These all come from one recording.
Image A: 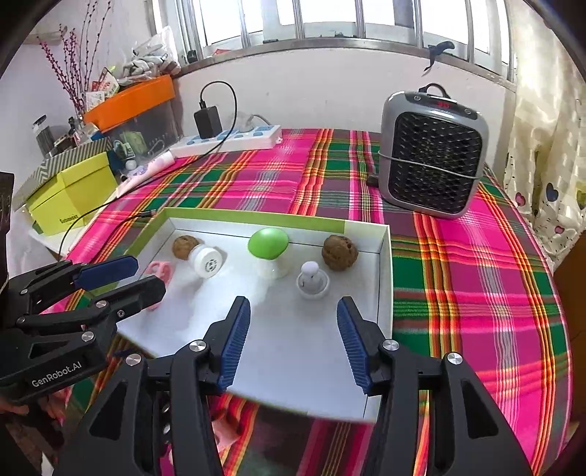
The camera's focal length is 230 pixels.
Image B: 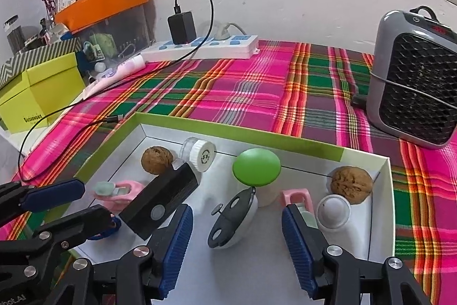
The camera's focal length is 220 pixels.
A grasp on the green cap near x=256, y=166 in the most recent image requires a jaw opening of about 3.3 centimetres.
